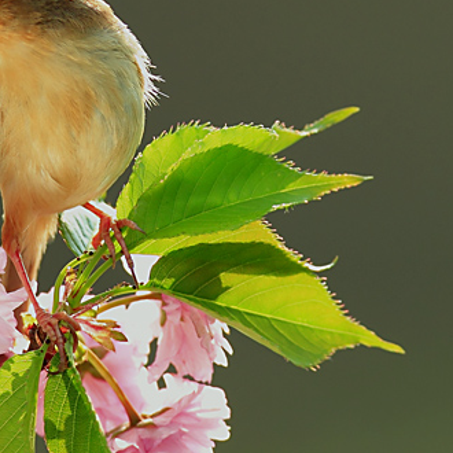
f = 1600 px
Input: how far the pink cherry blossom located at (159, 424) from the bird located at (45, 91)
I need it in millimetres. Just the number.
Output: 84
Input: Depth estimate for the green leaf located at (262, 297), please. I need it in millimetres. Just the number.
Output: 320
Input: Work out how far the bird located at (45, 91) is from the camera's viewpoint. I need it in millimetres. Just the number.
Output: 383
